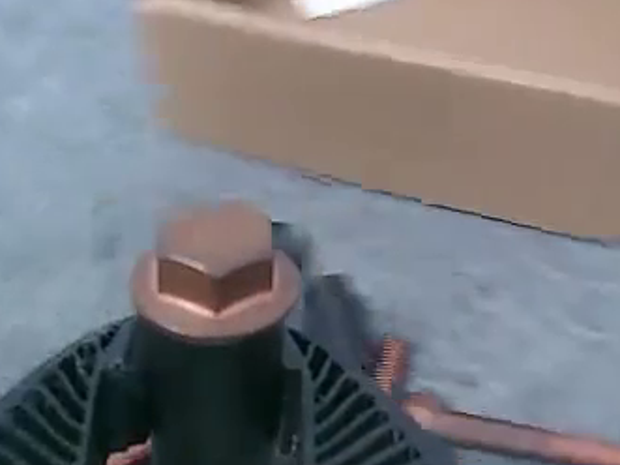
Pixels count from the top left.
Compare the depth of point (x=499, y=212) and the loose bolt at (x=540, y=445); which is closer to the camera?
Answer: Comparing point (x=499, y=212) with the loose bolt at (x=540, y=445), the nearer to the camera is the loose bolt at (x=540, y=445).
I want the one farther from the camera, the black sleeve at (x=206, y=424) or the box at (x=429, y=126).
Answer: Of the black sleeve at (x=206, y=424) and the box at (x=429, y=126), the camera is farther from the box.
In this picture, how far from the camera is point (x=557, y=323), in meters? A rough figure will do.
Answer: The range from the camera to point (x=557, y=323) is 0.29 meters.
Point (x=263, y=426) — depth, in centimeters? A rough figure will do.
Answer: Relative to the camera, point (x=263, y=426) sits at a depth of 13 centimeters.
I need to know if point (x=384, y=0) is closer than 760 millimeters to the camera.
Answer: yes
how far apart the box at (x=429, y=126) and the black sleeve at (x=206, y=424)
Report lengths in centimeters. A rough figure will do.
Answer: Straight-line distance, the box at (x=429, y=126) to the black sleeve at (x=206, y=424): 19 centimeters.
